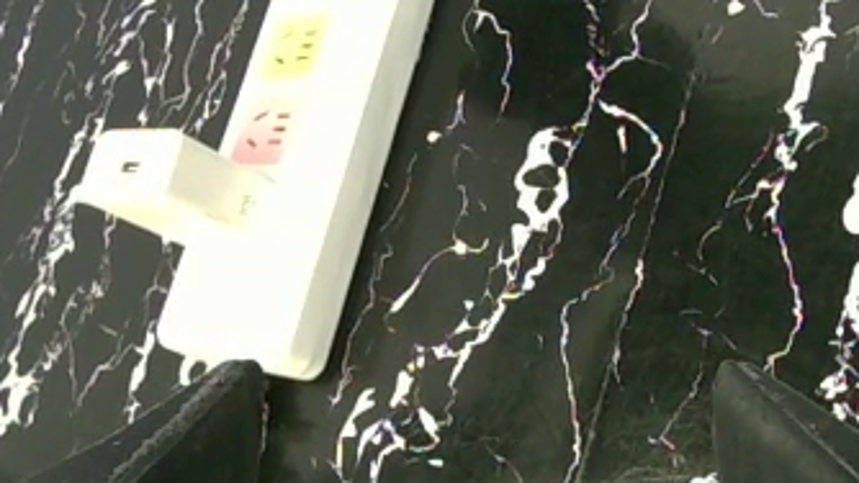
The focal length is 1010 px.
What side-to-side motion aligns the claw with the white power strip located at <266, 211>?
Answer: Maybe 9 centimetres to the left.
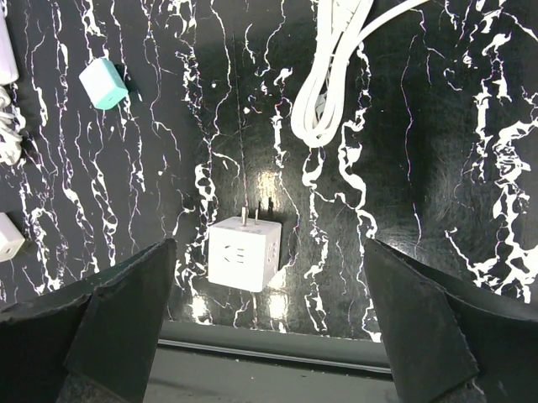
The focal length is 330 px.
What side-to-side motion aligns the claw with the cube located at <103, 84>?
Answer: Maybe 19 centimetres to the left.
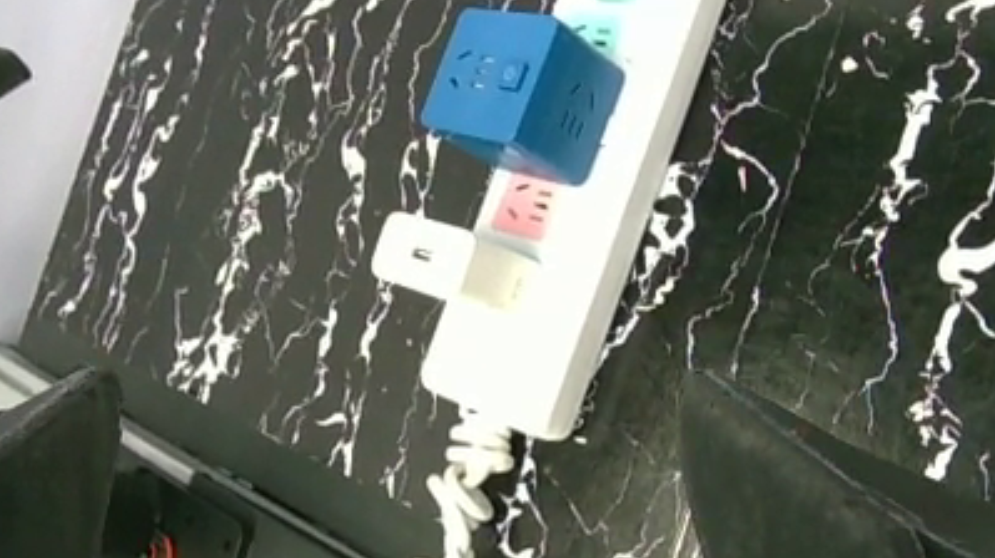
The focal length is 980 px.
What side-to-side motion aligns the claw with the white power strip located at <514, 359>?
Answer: Maybe 5 centimetres to the right.
